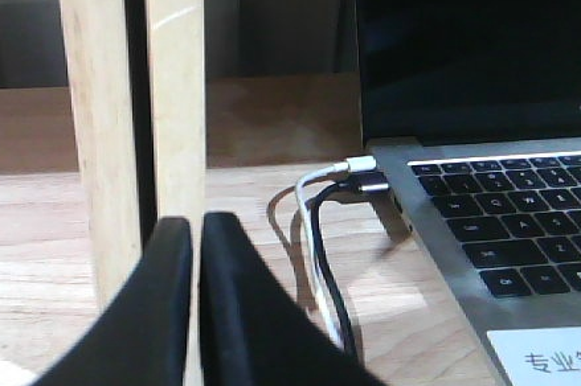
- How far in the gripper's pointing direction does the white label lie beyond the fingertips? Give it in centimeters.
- about 10.4 cm
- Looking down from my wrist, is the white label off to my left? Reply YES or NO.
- NO
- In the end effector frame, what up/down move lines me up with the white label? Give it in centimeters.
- 13.2 cm down
